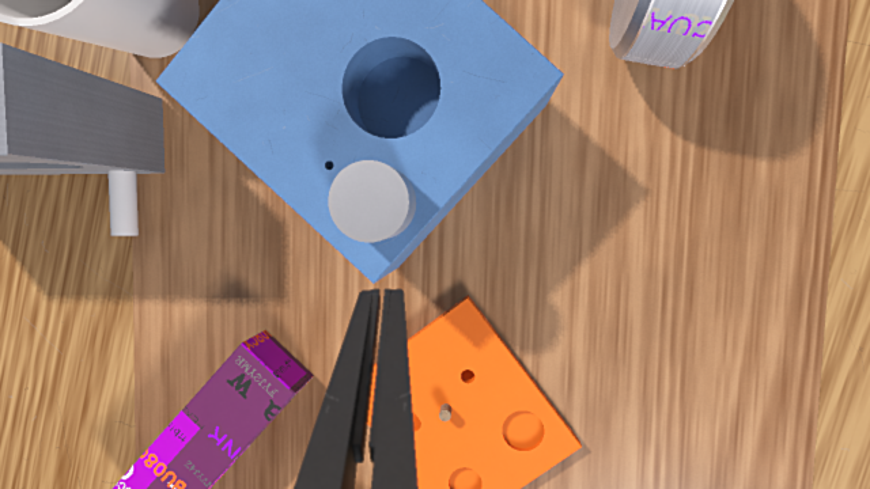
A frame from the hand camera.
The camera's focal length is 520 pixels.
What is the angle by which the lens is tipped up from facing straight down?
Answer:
About 7°
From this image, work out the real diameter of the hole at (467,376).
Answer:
About 0.8 centimeters
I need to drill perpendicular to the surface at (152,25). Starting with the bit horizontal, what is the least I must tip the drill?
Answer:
About 8°
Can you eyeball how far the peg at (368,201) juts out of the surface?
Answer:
About 2.2 centimeters
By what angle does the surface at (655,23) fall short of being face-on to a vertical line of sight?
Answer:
About 57°
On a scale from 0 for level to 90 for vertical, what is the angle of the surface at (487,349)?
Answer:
About 0°
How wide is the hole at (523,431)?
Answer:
About 2.3 centimeters
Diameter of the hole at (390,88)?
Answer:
About 4.4 centimeters
